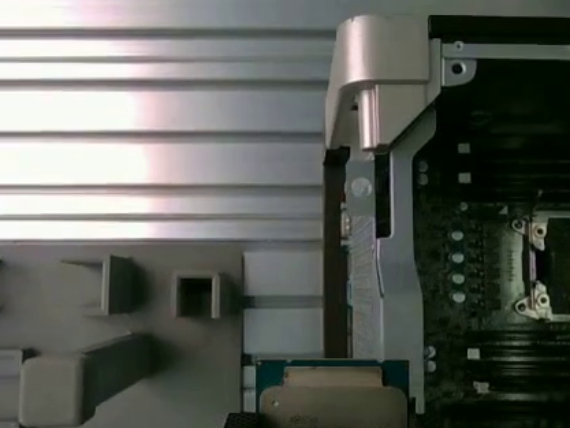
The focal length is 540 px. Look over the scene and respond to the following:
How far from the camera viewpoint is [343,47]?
236mm

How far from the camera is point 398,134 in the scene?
22.6cm

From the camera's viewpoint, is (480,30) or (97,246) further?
(97,246)

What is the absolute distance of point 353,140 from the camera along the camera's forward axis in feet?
1.062

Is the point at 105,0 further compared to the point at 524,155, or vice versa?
the point at 105,0

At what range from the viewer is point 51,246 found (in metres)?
0.385

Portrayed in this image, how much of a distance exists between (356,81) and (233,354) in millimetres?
221

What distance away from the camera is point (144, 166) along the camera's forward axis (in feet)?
1.304

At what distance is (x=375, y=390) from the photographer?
152mm

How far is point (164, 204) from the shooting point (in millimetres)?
393

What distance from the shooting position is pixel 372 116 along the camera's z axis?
0.231 m

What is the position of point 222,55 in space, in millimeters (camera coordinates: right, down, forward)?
(-47, -118, 408)

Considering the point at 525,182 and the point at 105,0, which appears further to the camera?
the point at 105,0

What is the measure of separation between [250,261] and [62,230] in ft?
0.451

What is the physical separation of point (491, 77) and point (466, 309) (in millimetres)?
170

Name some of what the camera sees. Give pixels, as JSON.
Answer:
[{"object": "grey fixture", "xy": [71, 339]}]

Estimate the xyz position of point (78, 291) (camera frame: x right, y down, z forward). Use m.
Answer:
(-0.143, 0.054, 0.380)

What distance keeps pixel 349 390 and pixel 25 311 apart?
301 millimetres
